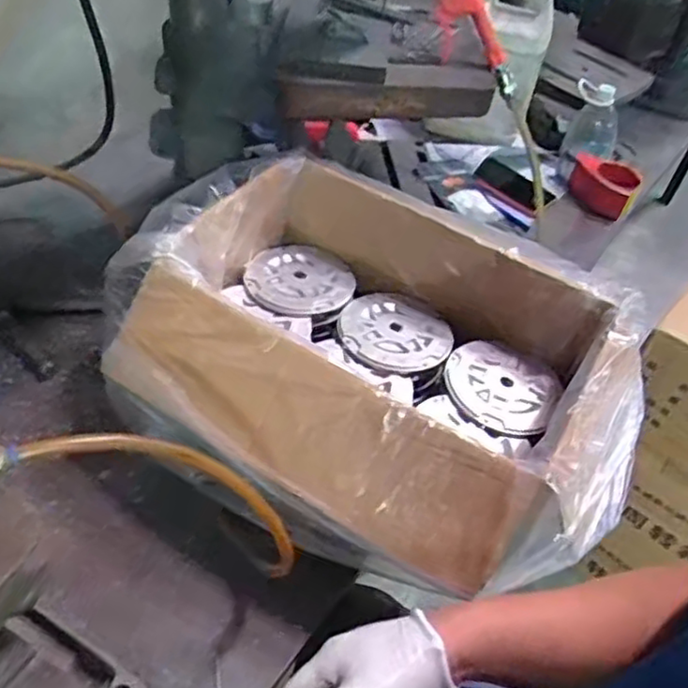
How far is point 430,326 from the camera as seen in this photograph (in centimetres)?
82.9

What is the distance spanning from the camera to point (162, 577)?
701mm

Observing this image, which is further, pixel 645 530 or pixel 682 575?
pixel 645 530

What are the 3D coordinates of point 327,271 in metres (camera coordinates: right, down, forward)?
(-0.021, -0.091, 0.866)

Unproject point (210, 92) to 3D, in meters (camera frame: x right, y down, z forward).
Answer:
(-0.173, -0.327, 0.892)

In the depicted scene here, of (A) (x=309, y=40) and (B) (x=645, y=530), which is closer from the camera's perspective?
(A) (x=309, y=40)

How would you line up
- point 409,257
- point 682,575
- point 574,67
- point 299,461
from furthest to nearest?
point 574,67
point 409,257
point 299,461
point 682,575

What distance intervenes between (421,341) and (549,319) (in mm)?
152

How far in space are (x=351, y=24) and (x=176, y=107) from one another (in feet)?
0.872

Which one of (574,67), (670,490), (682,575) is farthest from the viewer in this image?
(574,67)

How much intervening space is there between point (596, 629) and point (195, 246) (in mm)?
536

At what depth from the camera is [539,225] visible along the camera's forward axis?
112.0 centimetres

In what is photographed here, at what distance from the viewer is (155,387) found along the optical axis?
0.680m

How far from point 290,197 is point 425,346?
0.237 meters

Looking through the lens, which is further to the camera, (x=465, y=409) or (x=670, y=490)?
(x=670, y=490)

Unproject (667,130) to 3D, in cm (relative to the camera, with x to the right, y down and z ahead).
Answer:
(78.1, -51.4, 165.8)

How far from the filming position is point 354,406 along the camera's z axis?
1.989 ft

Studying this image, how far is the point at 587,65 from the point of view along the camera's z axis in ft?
4.734

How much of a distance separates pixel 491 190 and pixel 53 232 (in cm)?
68.0

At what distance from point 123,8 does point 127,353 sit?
2.723ft

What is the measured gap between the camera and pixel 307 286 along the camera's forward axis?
0.848 meters

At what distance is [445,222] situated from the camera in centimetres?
78.8

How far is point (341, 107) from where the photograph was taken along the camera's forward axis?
82.0 cm
